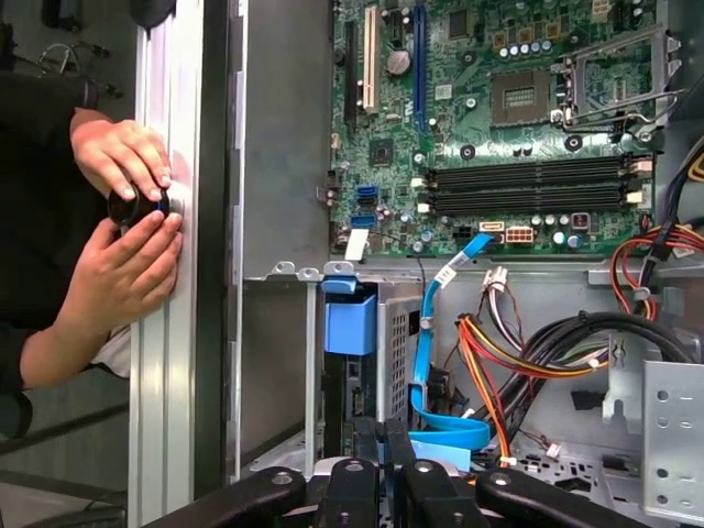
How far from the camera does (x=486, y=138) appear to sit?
0.333m

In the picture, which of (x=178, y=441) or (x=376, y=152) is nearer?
(x=376, y=152)

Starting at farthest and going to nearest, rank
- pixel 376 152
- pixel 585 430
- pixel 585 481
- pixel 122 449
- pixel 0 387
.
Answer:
pixel 122 449
pixel 0 387
pixel 376 152
pixel 585 430
pixel 585 481

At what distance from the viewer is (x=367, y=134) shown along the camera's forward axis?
372 mm

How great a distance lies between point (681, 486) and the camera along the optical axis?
0.533 ft

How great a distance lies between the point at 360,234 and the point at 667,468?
8.40 inches

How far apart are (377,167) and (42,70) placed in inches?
85.70

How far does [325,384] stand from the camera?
0.234 m

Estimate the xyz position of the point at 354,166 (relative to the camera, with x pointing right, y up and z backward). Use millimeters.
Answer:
(2, 89, -376)

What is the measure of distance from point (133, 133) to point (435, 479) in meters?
0.465

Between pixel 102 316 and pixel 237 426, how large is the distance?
0.322 metres

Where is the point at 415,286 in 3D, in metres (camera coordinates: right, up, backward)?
(0.042, -0.011, -0.292)

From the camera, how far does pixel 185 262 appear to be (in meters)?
0.476

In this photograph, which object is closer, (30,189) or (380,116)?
(380,116)

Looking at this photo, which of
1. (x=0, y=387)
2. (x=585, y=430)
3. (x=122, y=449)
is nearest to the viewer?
(x=585, y=430)

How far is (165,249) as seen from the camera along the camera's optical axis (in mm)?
462

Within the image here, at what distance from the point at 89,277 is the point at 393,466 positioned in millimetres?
446

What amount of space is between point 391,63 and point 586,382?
29.2 cm

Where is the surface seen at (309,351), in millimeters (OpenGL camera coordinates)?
(-23, -44, -236)

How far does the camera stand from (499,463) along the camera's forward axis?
27.1 centimetres

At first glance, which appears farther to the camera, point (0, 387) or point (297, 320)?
point (0, 387)

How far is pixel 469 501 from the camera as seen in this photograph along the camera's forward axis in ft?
0.300

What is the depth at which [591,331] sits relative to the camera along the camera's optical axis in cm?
27.0
